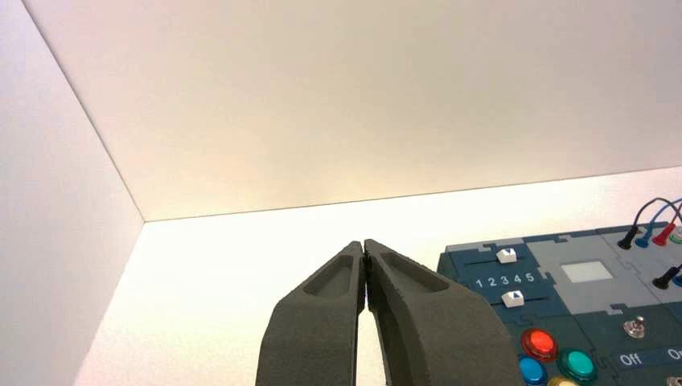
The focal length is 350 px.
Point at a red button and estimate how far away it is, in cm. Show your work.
Position in the image: (538, 343)
Opposite edges: (533, 357), (546, 331)
Apparent size = sqrt((546 - 533)^2 + (357 - 331)^2) = 29 px
Physical size: about 2.8 cm
Distance from the camera = focal length * physical size / apparent size = 350 * 2.8 / 29 = 33.8 cm
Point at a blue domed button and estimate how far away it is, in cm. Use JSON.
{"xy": [533, 371], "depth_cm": 31.5}
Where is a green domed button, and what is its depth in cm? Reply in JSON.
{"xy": [576, 366], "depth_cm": 31.6}
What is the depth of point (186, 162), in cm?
55.8
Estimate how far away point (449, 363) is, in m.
0.069
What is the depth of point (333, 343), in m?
0.071
